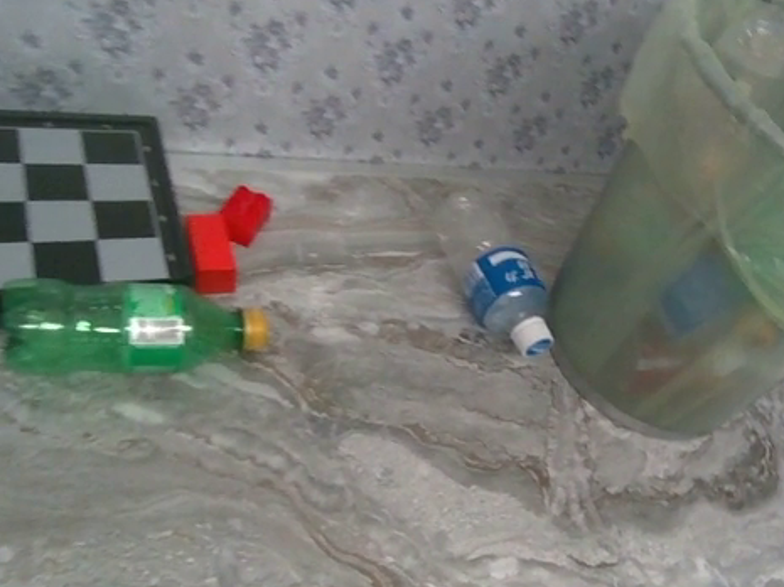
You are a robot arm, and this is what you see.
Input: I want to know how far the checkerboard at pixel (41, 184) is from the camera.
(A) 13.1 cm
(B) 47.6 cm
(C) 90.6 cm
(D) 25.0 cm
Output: (B)
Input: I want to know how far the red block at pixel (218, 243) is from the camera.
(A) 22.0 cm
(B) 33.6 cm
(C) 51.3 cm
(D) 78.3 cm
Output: (C)
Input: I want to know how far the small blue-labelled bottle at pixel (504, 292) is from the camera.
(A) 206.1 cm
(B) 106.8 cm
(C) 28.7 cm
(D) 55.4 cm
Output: (D)
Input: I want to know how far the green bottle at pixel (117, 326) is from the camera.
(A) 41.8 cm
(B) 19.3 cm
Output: (A)
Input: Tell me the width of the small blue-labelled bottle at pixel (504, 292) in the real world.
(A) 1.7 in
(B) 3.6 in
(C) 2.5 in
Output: (C)
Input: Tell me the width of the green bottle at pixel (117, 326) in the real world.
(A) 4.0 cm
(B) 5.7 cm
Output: (B)
